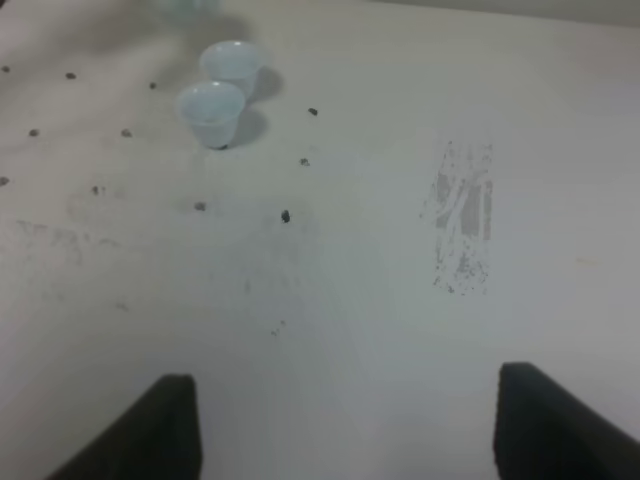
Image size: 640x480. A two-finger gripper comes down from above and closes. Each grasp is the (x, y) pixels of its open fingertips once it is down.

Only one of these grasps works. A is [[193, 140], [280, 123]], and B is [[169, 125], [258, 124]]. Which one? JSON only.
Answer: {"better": "B", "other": "finger_hits_object"}

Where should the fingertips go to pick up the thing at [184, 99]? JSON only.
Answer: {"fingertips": [[169, 131], [258, 118]]}

